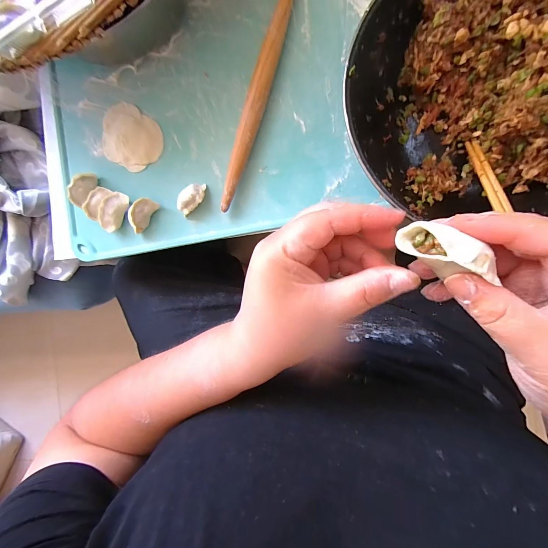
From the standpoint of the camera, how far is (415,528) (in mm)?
135

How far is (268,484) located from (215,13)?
20.75 inches

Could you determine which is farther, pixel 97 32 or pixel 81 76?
pixel 81 76

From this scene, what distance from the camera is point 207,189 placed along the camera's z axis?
389mm

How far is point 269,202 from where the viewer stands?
1.252ft

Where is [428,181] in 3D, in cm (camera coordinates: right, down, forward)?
(18.4, -11.0, 33.5)

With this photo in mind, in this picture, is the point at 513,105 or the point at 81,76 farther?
the point at 81,76

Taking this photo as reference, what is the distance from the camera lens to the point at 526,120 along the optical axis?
28.2cm

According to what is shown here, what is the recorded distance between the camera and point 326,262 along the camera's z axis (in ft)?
0.614

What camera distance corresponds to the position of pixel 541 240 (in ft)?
0.396

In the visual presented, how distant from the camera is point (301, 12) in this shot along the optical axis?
1.234 ft

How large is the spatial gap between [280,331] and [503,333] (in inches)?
4.16

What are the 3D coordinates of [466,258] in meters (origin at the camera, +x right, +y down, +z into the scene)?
(0.088, -0.007, 0.129)

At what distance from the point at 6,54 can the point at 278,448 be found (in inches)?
17.92

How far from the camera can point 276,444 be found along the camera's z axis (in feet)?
0.531

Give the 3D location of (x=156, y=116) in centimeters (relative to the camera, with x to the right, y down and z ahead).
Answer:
(-16.8, -22.5, 40.2)

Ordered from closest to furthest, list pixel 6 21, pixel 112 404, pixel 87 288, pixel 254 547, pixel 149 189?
pixel 254 547
pixel 112 404
pixel 6 21
pixel 149 189
pixel 87 288

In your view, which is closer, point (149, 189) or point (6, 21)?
point (6, 21)

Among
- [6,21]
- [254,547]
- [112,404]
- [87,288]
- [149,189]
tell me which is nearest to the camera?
[254,547]

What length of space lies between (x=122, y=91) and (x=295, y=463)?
50.3 centimetres

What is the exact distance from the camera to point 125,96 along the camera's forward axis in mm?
406

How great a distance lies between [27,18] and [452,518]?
20.12 inches

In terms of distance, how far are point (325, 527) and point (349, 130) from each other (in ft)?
1.001
